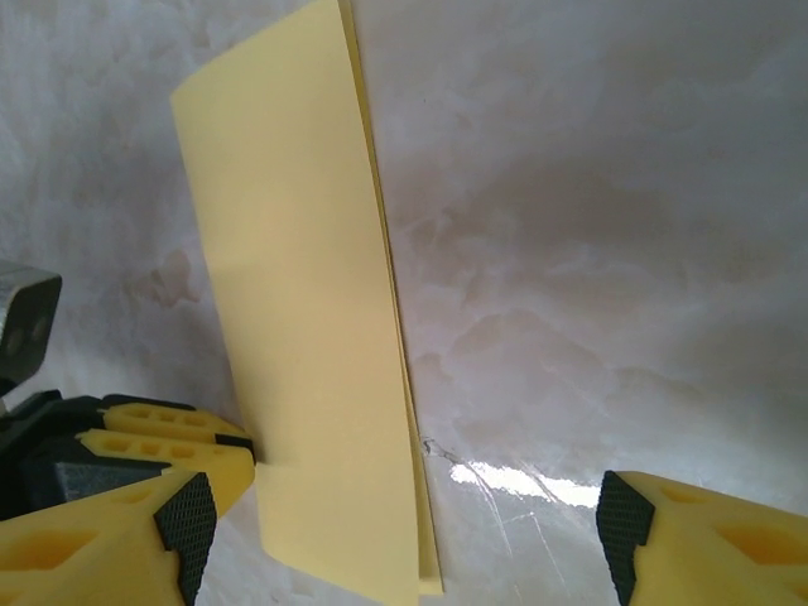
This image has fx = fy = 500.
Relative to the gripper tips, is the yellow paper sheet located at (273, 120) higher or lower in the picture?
higher

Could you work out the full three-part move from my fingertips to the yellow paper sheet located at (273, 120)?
49mm to the left, then 55mm up, then 128mm forward

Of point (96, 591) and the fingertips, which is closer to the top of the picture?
the fingertips

